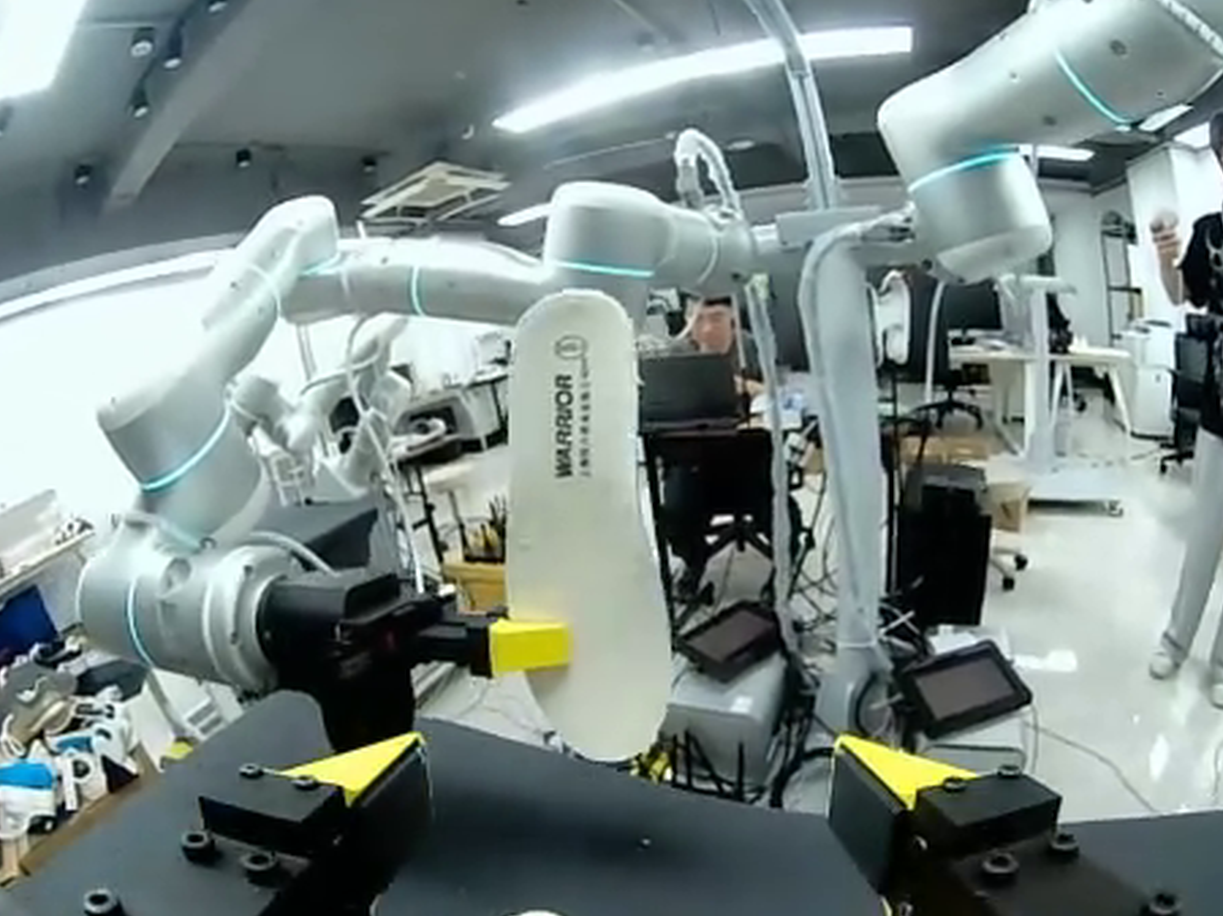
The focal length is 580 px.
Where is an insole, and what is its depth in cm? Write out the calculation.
Location: (582, 564)
Opposite edges: (509, 535), (638, 520)
Apparent span = sqrt((638 - 509)**2 + (535 - 520)**2) = 130 px
Physical span ~ 6.8 cm
Distance from the camera = focal length * physical span / apparent span = 580 * 6.8 / 130 = 30.3 cm
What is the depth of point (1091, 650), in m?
1.42
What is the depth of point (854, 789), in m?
0.09
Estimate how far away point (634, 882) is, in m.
0.34
